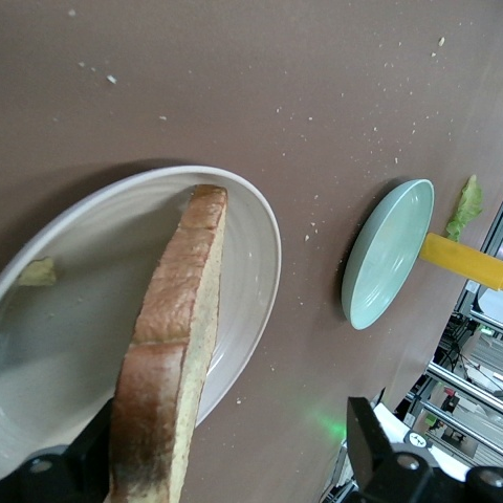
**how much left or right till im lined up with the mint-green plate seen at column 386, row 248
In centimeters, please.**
right 16.9

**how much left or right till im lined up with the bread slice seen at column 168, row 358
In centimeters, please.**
left 2.0

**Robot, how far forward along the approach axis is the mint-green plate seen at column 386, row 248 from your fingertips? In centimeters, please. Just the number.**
37.9

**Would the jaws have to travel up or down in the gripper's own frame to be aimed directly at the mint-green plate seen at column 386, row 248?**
up

